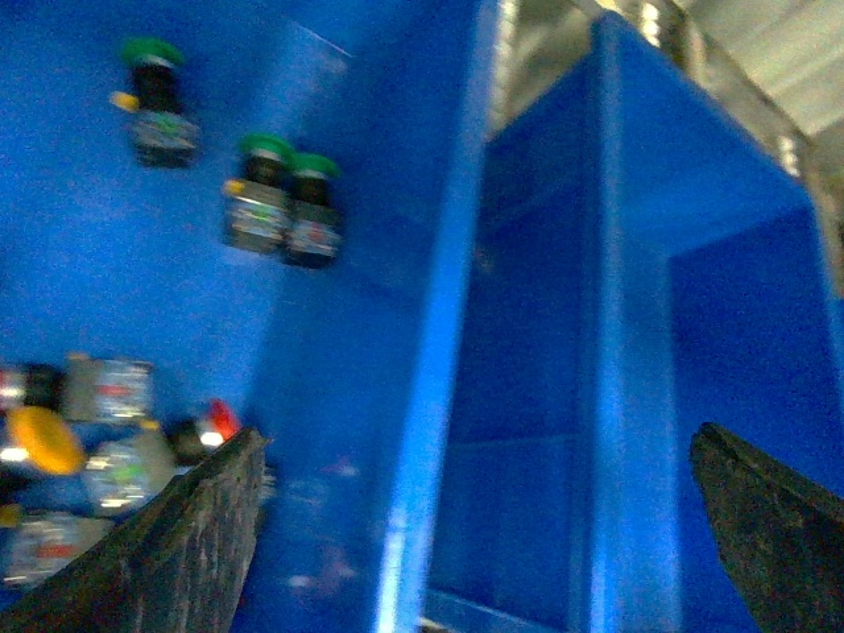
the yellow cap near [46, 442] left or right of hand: left
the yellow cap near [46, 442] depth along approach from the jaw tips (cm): 10.8
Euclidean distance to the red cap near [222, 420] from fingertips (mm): 241
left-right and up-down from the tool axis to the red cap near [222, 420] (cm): left 12.4, then down 13.2
